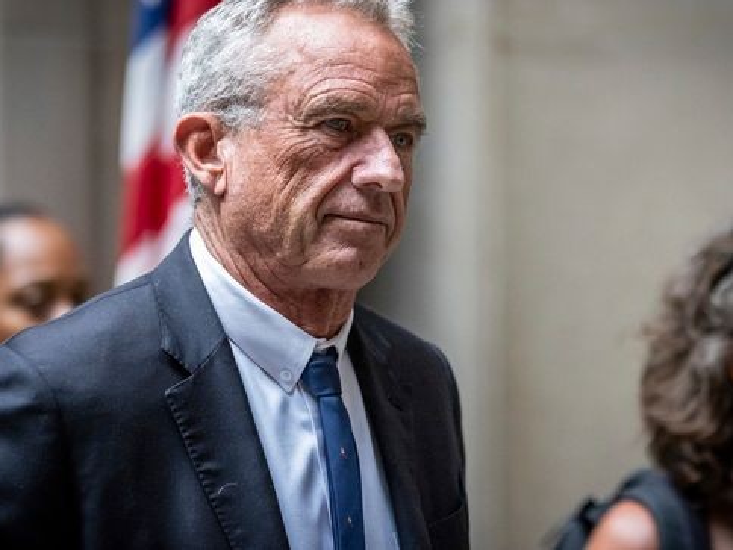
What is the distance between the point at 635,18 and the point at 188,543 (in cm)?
359

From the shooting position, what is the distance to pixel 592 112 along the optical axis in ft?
18.3

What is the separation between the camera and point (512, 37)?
18.3 ft

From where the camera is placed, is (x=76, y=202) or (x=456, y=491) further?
(x=76, y=202)

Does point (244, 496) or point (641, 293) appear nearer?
point (244, 496)

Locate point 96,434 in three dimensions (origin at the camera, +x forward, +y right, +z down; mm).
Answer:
(2400, -393, 231)

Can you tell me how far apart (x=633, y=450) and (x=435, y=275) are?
91 centimetres

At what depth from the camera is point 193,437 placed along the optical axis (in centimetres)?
247

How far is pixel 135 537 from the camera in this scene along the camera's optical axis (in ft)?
7.85

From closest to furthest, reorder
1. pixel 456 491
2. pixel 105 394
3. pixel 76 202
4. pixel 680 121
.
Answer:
1. pixel 105 394
2. pixel 456 491
3. pixel 680 121
4. pixel 76 202

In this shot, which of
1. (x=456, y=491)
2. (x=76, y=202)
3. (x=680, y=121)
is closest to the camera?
(x=456, y=491)

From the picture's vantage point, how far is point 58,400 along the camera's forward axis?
239cm

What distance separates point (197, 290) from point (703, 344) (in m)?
1.64

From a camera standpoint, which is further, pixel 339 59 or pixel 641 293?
pixel 641 293

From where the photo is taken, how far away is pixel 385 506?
2.67m

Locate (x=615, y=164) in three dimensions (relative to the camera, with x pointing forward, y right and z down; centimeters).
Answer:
(559, 85, -38)

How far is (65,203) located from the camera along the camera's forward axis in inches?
259

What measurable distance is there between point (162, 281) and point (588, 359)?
320 cm

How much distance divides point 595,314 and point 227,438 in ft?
10.8

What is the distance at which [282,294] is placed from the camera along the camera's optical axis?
8.64 ft

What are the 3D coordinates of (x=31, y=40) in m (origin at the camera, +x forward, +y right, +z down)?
(6.45, -1.31, -0.92)

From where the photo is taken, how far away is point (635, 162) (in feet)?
18.3

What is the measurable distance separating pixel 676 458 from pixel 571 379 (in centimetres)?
185
